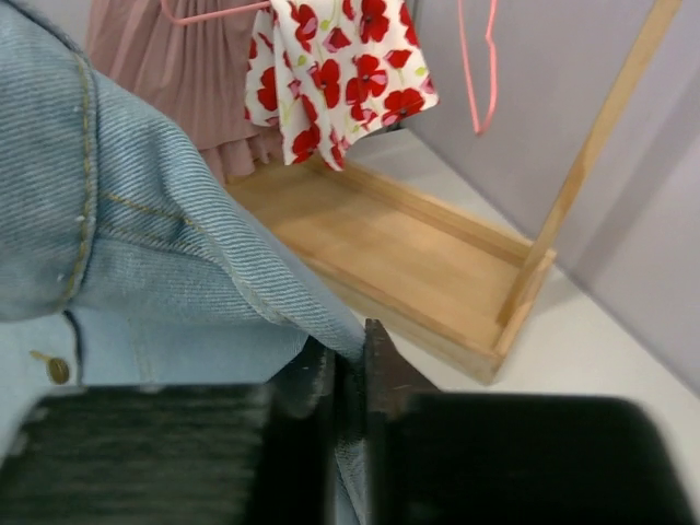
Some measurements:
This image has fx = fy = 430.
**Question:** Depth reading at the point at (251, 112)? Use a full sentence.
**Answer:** The range from the camera to the point at (251, 112) is 525 millimetres.

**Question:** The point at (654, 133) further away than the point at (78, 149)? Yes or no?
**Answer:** Yes

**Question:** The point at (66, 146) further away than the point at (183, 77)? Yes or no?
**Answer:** No

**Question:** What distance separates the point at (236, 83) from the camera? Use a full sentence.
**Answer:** The depth of the point at (236, 83) is 512 millimetres.

